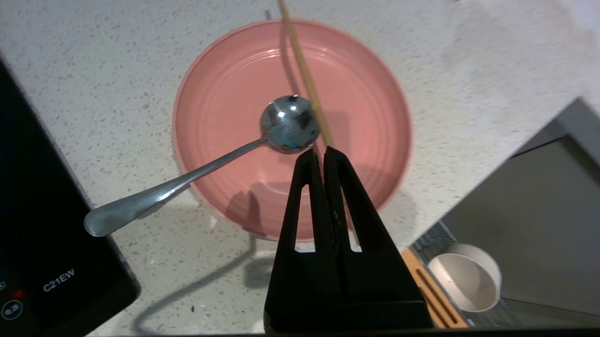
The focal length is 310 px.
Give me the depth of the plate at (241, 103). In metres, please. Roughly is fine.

0.26

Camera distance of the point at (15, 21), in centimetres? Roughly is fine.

28

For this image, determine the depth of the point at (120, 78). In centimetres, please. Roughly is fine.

27

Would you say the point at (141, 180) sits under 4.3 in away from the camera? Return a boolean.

False

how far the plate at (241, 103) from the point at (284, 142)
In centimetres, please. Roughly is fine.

6

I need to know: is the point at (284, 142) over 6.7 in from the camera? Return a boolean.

True

